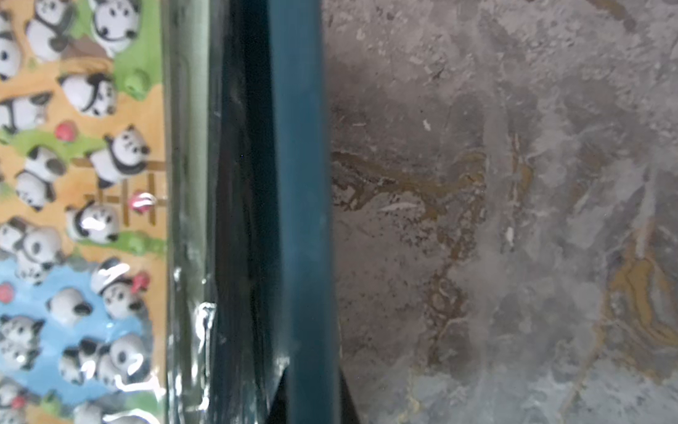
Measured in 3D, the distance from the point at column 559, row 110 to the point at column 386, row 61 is 0.05 meters.
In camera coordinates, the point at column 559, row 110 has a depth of 0.12 meters.
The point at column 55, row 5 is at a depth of 0.07 meters.
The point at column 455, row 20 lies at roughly 0.12 meters from the camera.
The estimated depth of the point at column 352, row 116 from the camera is 0.13 meters.
